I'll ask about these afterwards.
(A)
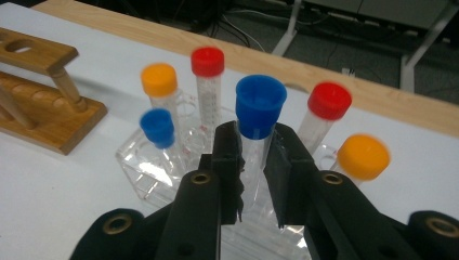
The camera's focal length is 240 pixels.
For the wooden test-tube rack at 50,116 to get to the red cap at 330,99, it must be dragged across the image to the right.
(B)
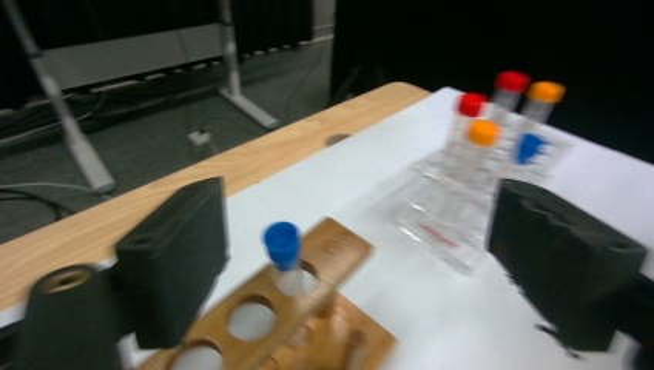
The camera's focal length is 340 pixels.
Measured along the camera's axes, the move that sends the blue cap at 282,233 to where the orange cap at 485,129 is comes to 12.9 centimetres to the right, 6.0 centimetres up and 8.4 centimetres forward.
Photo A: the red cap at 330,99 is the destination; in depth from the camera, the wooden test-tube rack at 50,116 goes closer
